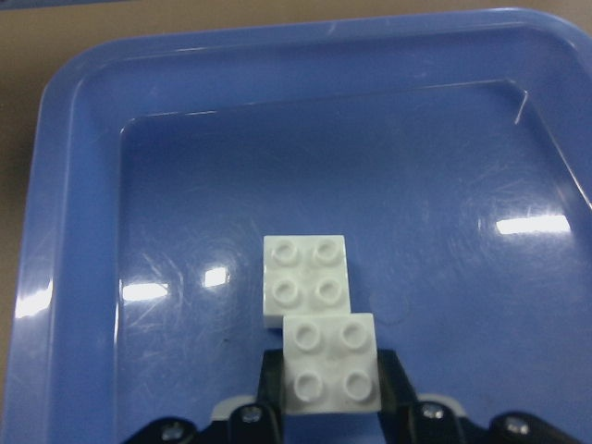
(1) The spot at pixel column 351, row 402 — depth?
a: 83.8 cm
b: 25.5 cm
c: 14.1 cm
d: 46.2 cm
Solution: c
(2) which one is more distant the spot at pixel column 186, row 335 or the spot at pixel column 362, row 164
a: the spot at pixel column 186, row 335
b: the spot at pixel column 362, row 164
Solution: b
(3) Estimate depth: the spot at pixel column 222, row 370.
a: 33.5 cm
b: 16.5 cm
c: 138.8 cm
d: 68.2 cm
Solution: b
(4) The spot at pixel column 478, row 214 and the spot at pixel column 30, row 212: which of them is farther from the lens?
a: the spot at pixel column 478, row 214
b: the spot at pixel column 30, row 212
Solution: a
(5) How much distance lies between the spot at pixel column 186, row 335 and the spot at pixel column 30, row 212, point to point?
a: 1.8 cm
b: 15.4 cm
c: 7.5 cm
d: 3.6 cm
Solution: c
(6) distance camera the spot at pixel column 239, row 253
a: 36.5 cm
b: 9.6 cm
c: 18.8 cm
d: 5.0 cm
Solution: c
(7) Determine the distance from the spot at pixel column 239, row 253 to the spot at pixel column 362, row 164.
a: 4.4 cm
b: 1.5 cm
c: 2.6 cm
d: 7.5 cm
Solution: d
